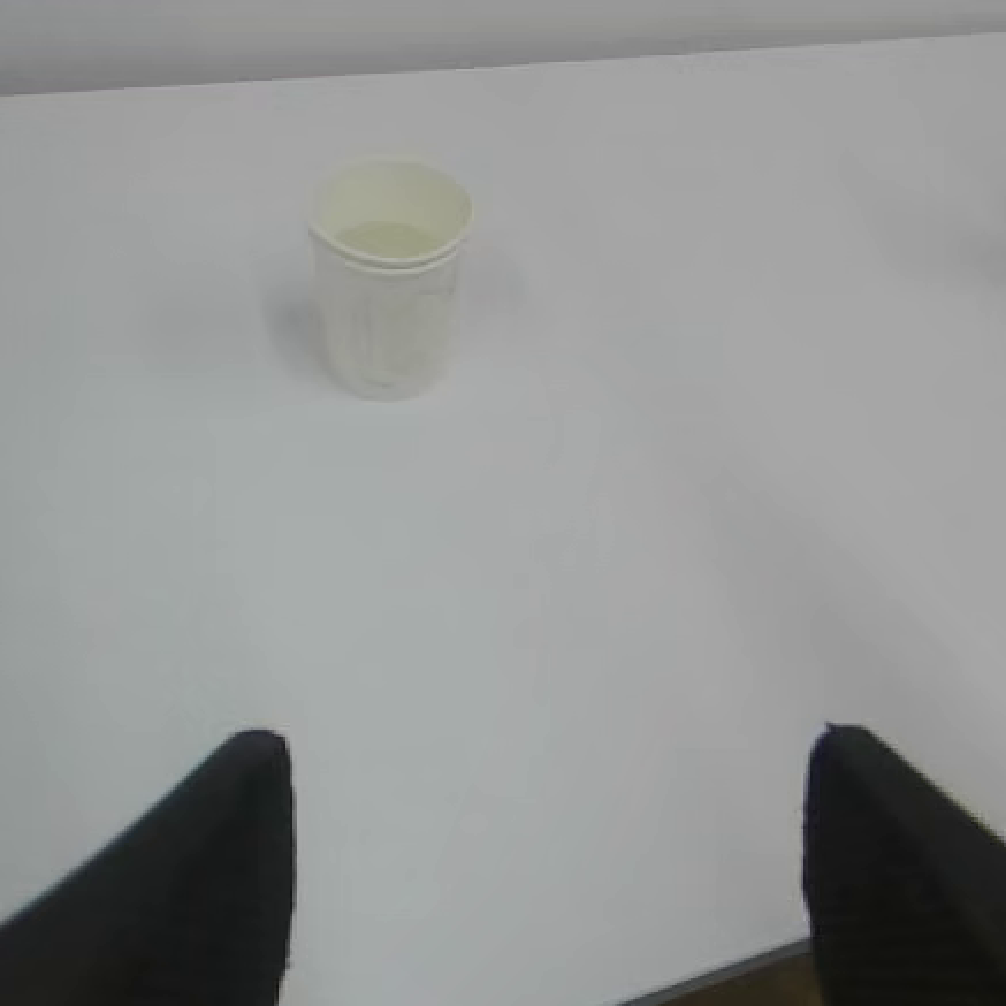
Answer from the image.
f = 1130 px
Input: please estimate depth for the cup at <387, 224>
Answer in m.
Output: 0.484 m.
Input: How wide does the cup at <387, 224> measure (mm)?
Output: 57 mm.
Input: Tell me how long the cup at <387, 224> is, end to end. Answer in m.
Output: 0.101 m.
